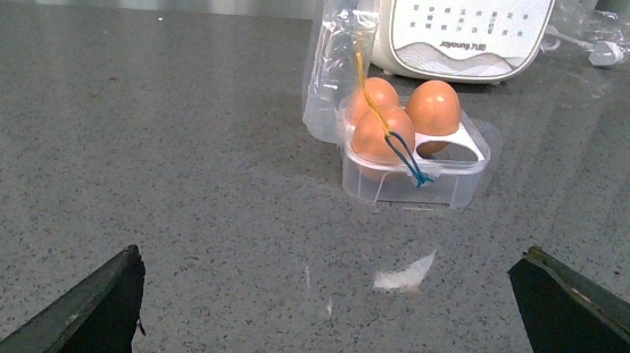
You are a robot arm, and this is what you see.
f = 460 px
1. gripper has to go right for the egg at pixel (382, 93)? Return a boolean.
true
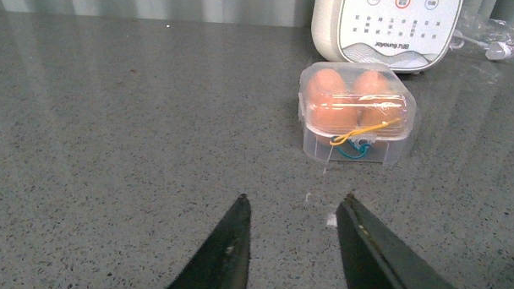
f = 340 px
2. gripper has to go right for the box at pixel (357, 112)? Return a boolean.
true
